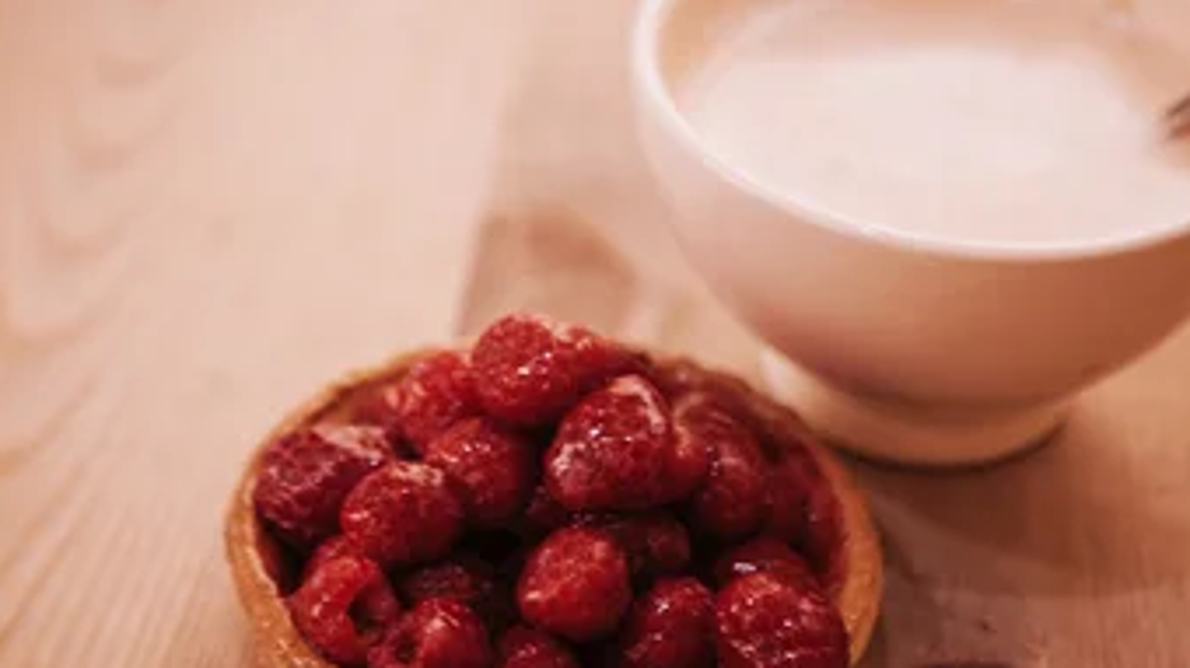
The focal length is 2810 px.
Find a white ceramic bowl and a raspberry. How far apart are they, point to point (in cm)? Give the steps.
White ceramic bowl: at (929, 292), depth ≈ 46.5 cm
Raspberry: at (540, 368), depth ≈ 45.6 cm
Gap in the image plane ≈ 6.5 cm
Depth gap = 46.5 - 45.6 = 0.9 cm
Distance = √(gap in the image plane² + depth gap²) = √(6.5² + 0.9²) = 6.6 cm
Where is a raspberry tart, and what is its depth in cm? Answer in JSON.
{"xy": [551, 571], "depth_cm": 43.9}
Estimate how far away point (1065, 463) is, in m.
0.524
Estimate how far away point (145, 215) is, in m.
0.575
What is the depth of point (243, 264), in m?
0.562
